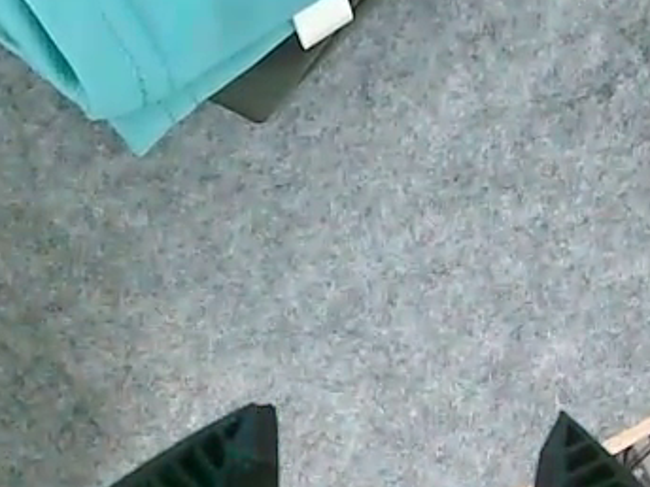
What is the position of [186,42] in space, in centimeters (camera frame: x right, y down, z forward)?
(-2.9, -4.1, 17.9)

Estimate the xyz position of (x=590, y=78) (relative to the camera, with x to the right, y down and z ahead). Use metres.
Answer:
(0.074, -0.046, 0.239)

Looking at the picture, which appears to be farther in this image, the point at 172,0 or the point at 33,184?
the point at 33,184

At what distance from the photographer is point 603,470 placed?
0.360 feet

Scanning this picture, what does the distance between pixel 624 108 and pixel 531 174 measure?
0.031 m

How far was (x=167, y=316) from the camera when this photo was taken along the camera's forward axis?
0.242m

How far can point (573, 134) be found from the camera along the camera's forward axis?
24.2cm

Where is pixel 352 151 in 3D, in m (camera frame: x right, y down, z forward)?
(0.008, -0.025, 0.238)

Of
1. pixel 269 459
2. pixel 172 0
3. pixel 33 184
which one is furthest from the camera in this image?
pixel 33 184

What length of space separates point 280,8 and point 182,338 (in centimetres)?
10.1

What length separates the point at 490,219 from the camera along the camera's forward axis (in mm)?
246

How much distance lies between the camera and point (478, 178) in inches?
9.57

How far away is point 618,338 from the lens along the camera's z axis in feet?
0.847

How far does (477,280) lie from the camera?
25.0 cm

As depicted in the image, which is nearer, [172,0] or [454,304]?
[172,0]

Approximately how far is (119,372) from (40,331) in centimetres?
2.5

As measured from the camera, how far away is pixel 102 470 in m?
0.251

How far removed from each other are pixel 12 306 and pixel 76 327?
0.059ft

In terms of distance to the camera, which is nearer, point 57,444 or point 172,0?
point 172,0

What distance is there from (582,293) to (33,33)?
167mm

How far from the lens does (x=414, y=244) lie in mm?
246

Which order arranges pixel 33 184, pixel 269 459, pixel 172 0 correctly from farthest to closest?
pixel 33 184 > pixel 172 0 > pixel 269 459

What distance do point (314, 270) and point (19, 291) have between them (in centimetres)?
8.2
